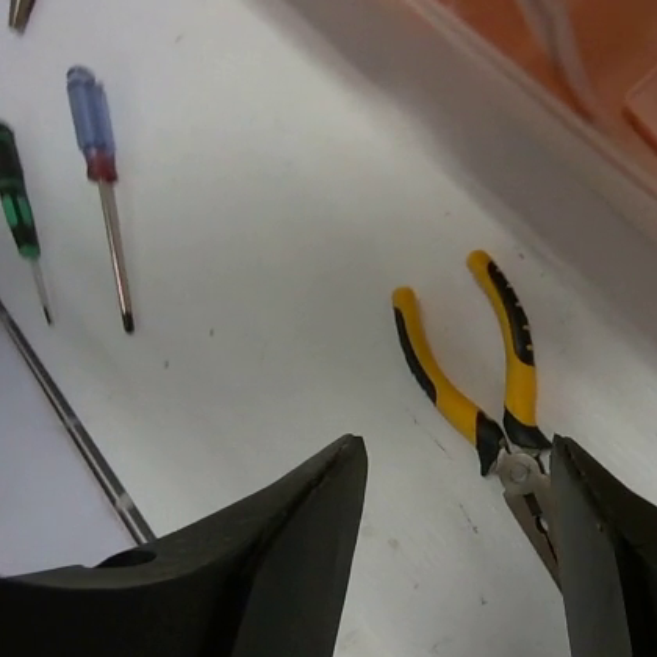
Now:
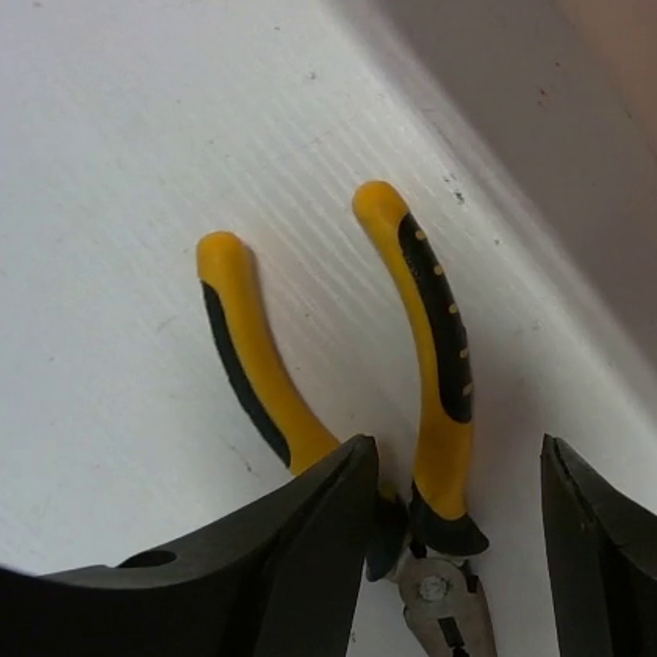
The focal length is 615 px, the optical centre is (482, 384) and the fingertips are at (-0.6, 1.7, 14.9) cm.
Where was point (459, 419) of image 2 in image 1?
[528, 363]
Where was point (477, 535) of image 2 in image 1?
[543, 438]
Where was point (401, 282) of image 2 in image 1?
[490, 293]
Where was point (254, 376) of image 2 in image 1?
[418, 353]
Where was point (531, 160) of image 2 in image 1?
[555, 232]
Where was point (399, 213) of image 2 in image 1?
[487, 260]
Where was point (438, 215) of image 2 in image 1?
[509, 262]
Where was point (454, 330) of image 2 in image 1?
[519, 315]
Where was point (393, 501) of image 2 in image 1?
[492, 420]
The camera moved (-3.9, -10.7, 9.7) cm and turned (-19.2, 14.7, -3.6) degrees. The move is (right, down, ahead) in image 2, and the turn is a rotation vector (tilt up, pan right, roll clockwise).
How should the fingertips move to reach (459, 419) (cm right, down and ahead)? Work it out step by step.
Same point in image 1: (528, 363)
Lens distortion: small
With the camera's turn undone = (528, 363) rotated by (19.2, -14.7, 3.6) degrees = (373, 141)
Shift in y = 141 - 419 = -278 px
Pixels from centre = 141 - 384 = -243 px
Depth = (focal length · move down - pixels from centre · move ahead) / shift = (615 · (-10.7) - (-243) · 9.7) / (-278) = (-6580.5 - (-2357.1)) / (-278) = -4223.4 / (-278) = 15.2 cm
Right of the camera = (x - centre x) · depth / focal length = (459 - 482) · 15.2 / 615 = -0.6 cm
Down from the camera = (y - centre y) · depth / focal length = (419 - 384) · 15.2 / 615 = 0.9 cm
Offset = (right, down, depth) - fingertips = (-0.6, 0.9, 15.2) - (-0.6, 1.7, 14.9) = (0.0, -0.8, 0.3) cm
Between the fingers? maybe
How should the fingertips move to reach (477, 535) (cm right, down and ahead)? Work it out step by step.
Same point in image 1: (543, 438)
Lens distortion: small
With the camera's turn undone = (543, 438) rotated by (19.2, -14.7, 3.6) degrees = (385, 226)
Shift in y = 226 - 535 = -309 px
Pixels from centre = 226 - 384 = -158 px
Depth = (focal length · move down - pixels from centre · move ahead) / shift = (615 · (-10.7) - (-158) · 9.7) / (-309) = (-6580.5 - (-1532.6)) / (-309) = -5047.9 / (-309) = 16.3 cm
Right of the camera = (x - centre x) · depth / focal length = (477 - 482) · 16.3 / 615 = -0.1 cm
Down from the camera = (y - centre y) · depth / focal length = (535 - 384) · 16.3 / 615 = 4.0 cm
Offset = (right, down, depth) - fingertips = (-0.1, 4.0, 16.3) - (-0.6, 1.7, 14.9) = (0.5, 2.3, 1.4) cm
Between the fingers? no
